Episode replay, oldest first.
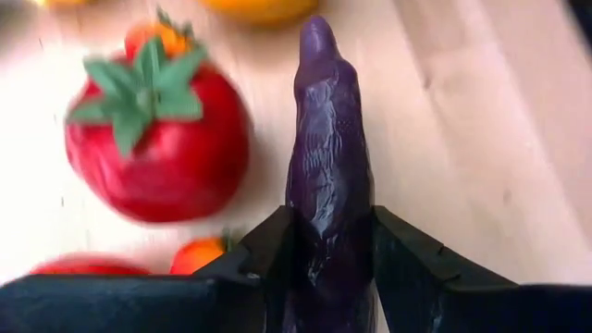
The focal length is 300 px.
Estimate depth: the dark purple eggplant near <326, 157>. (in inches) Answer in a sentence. It's roughly 3.8 in from the lens.
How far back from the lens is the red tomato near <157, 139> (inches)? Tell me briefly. 3.9 in.
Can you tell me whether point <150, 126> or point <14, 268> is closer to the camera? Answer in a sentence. Point <150, 126> is closest.
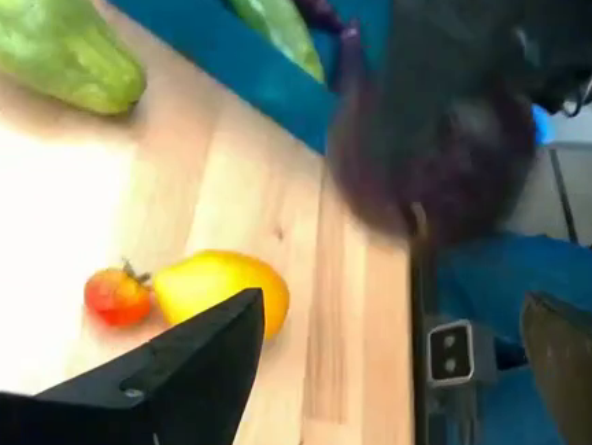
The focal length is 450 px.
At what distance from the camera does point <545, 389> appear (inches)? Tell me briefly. Approximately 3.4 in.
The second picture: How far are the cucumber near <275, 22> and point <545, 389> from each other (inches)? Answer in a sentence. It's about 14.5 in.
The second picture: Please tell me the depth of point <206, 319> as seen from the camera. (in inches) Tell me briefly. 3.5 in from the camera.
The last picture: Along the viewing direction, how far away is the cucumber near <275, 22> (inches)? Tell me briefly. Approximately 15.2 in.
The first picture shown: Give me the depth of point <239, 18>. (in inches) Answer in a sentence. It's 5.6 in away.
